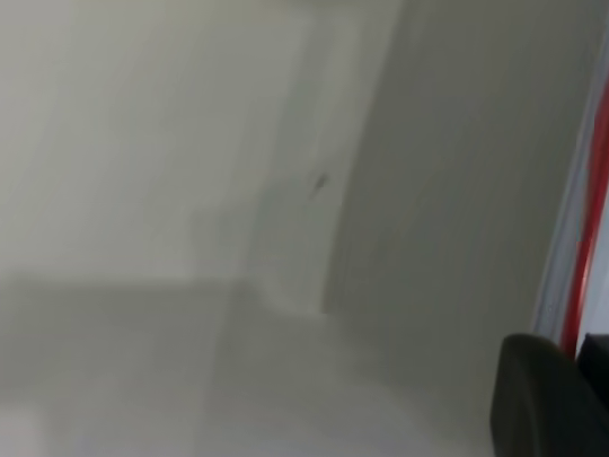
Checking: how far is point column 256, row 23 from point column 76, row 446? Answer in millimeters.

approximately 140 mm

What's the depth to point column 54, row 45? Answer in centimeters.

approximately 20.8 cm

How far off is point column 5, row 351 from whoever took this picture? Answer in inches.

approximately 7.6 in

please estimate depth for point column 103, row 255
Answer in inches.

approximately 8.0 in

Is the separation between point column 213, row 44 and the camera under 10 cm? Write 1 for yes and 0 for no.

0

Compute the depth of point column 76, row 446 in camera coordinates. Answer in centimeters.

approximately 19.3 cm

